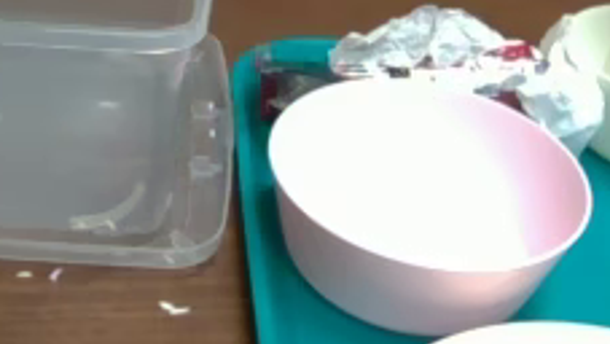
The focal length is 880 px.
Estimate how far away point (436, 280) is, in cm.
29.4
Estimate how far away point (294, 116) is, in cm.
35.4
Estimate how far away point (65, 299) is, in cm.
32.9
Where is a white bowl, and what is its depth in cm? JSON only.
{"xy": [433, 194], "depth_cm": 37.4}
